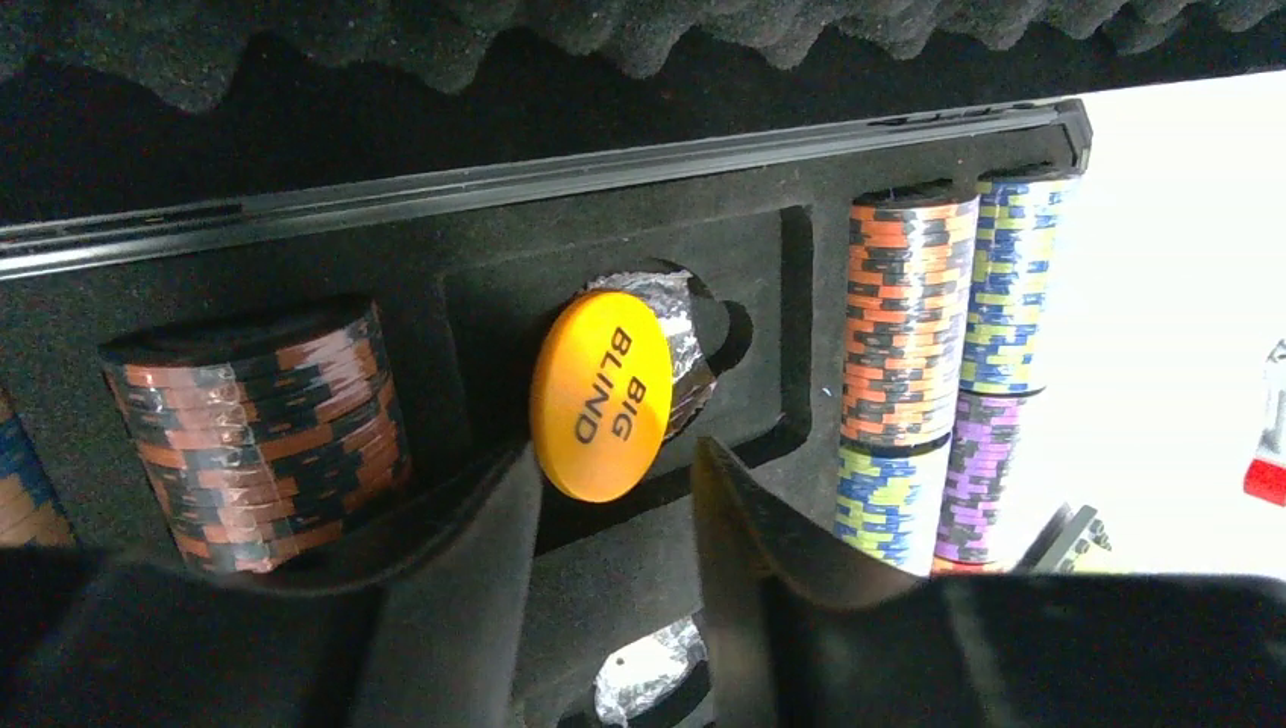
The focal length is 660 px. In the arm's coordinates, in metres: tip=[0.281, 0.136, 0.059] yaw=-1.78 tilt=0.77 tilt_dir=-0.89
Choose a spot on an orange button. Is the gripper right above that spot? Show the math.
Orange button: at (601, 387)
Where the gripper would land: (614, 444)
Offset right in the image ≈ -0.003 m
Offset up in the image ≈ 0.015 m
Image right, in the arm's axes = (cos(yaw), sin(yaw)) = (cos(-1.78), sin(-1.78)) = (-0.208, -0.978)
Image up, in the arm's axes = (-sin(yaw), cos(yaw)) = (0.978, -0.208)
Move = offset right * image right + offset up * image up = -0.003 * (-0.208, -0.978) + 0.015 * (0.978, -0.208) = (0.015, 0.000) m
Goal = tip + move = (0.281, 0.136) + (0.015, 0.000) = (0.296, 0.136) m
Length of the move = sqrt(0.015^2 + 0.000^2) = 0.015 m
Lined up (within 0.02 m)? 0.015 < 0.02, so yes
